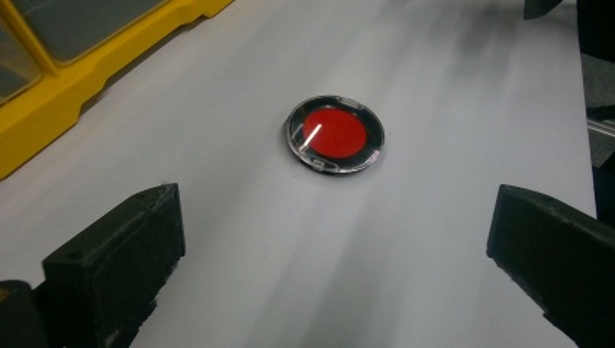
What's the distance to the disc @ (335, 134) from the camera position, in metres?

0.201 metres.

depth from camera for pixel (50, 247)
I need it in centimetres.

15.5 centimetres.

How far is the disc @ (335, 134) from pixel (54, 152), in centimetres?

16.9 centimetres.

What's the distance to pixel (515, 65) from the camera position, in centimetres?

27.3 centimetres.

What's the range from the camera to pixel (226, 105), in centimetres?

22.0 centimetres.

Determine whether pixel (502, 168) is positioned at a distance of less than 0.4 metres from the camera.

Yes.

